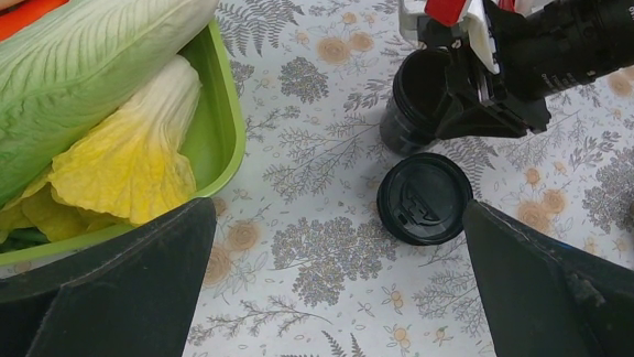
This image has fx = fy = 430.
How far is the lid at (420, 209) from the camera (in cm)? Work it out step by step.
True size ≈ 9.6 cm
Edge pixels: (410, 244), (437, 154)
Size in the image = √((437 − 410)² + (244 − 154)²) = 94 px
Depth = focal length × true size ÷ size in the image = 430 × 9.6 ÷ 94 = 43.9 cm
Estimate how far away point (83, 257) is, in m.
0.092
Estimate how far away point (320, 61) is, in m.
0.526
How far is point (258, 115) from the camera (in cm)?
48.0
